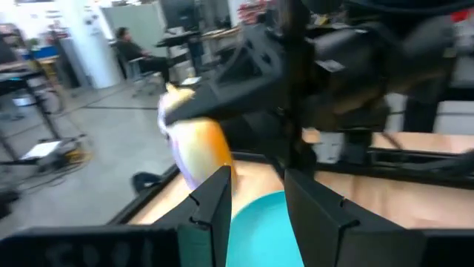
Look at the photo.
Query: Considering only the image, should the held donut @ <198, 144> be slid left or right to align with the gripper?
Result: right
Query: With respect to the camera, is the held donut @ <198, 144> moved farther or closer when it's brought to the plate @ <255, 222>?
Result: farther
Query: In which vertical direction within the image would the gripper move toward the plate @ <255, 222>?
Result: down
